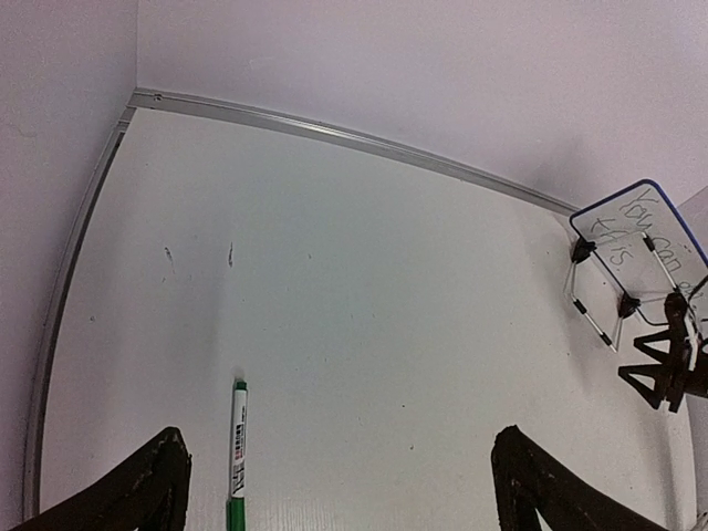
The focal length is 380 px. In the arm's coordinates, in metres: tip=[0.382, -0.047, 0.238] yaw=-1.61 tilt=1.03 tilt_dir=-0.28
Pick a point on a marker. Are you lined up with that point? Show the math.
Marker: at (237, 506)
Where the gripper would land if lowered straight down: (241, 454)
Gap right in the picture ≈ -0.001 m
Gap up in the picture ≈ -0.046 m
Picture right, in the arm's axes = (cos(yaw), sin(yaw)) = (cos(-1.61), sin(-1.61)) = (-0.039, -0.999)
Picture up, in the arm's axes = (-sin(yaw), cos(yaw)) = (0.999, -0.039)
Move = gap right × picture right + gap up × picture up = -0.001 × (-0.039, -0.999) + (-0.046) × (0.999, -0.039) = (-0.046, 0.003) m
New position = tip + move = (0.382, -0.047) + (-0.046, 0.003) = (0.336, -0.044) m
Distance to move = √((-0.046)² + 0.003²) = 0.046 m
Lined up (within 0.02 m)? 0.046 ≥ 0.02, so no
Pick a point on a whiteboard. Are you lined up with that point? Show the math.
Whiteboard: at (384, 303)
Where the gripper would land if lowered straight down: (241, 454)
Gap right in the picture ≈ 0.138 m
Gap up in the picture ≈ 0.164 m
Picture right, in the arm's axes = (cos(yaw), sin(yaw)) = (cos(-1.61), sin(-1.61)) = (-0.039, -0.999)
Picture up, in the arm's axes = (-sin(yaw), cos(yaw)) = (0.999, -0.039)
Move = gap right × picture right + gap up × picture up = 0.138 × (-0.039, -0.999) + 0.164 × (0.999, -0.039) = (0.158, -0.144) m
New position = tip + move = (0.382, -0.047) + (0.158, -0.144) = (0.540, -0.191) m
Distance to move = √(0.158² + (-0.144)²) = 0.214 m
Lined up (within 0.02 m)? 0.214 ≥ 0.02, so no
